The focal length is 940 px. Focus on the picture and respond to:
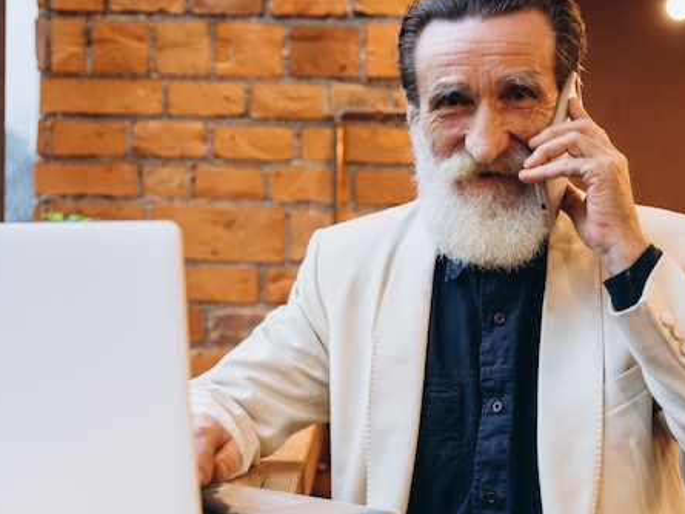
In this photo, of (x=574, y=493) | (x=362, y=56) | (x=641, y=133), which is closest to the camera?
(x=574, y=493)

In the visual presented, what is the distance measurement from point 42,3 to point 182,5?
0.34 m

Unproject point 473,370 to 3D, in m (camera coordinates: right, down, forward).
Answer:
(0.18, 0.15, 1.29)

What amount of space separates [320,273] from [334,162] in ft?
2.87

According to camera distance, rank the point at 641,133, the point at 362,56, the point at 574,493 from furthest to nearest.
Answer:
1. the point at 641,133
2. the point at 362,56
3. the point at 574,493

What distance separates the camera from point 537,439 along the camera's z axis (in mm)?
1192

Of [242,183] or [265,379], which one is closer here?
[265,379]

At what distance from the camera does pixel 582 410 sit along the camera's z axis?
1181 mm

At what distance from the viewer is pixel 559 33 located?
4.42 feet

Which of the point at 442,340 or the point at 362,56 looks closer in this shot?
the point at 442,340

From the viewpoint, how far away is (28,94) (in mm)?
2326

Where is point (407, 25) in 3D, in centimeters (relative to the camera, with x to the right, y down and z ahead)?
(10, -35, 143)

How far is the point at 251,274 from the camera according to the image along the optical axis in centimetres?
227

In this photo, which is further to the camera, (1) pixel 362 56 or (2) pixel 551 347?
(1) pixel 362 56

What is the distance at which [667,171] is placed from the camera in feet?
11.3

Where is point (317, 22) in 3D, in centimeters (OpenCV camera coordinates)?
(-6, -56, 226)

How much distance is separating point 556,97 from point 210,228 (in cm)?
114

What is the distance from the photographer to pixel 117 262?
0.73 m

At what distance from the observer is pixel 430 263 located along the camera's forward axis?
1.36 m

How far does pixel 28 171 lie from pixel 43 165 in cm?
5

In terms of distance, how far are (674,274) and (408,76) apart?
53cm

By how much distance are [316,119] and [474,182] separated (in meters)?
1.01

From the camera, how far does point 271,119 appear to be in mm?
2266
